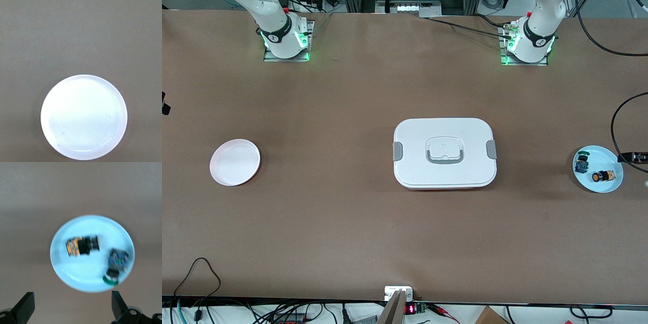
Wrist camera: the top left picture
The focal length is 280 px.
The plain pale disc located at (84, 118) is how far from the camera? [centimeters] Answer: 60.4
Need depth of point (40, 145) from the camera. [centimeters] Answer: 60.5
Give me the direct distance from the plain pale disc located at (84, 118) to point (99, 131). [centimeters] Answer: 4.4
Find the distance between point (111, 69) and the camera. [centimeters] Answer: 61.0
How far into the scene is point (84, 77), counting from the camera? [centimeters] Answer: 59.2
